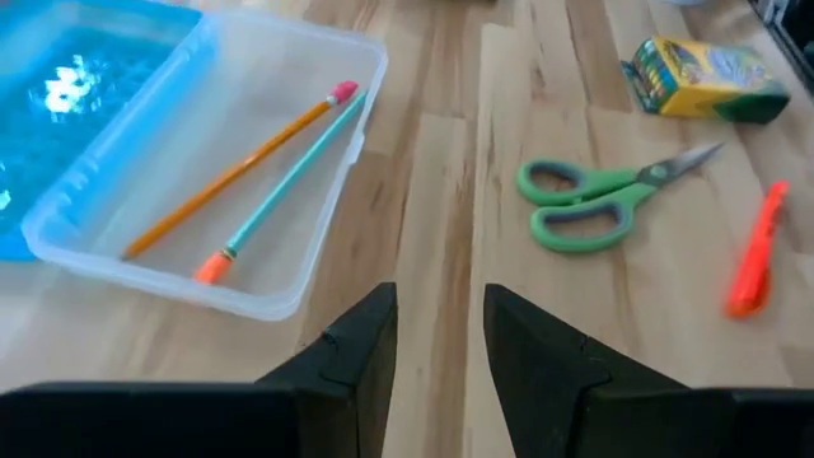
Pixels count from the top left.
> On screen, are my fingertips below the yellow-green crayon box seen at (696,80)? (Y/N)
Y
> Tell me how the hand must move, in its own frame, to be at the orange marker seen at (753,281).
right: 0.202 m, then down: 0.059 m, then forward: 0.131 m
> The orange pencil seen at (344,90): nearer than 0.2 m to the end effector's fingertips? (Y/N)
N
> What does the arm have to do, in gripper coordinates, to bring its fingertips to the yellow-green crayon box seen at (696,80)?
right: 0.222 m, then up: 0.058 m, then forward: 0.258 m
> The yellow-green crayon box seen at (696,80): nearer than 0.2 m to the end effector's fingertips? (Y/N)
N
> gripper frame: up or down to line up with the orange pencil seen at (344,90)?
up
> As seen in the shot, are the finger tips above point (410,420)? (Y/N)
Y
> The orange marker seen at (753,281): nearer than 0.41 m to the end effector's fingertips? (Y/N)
Y
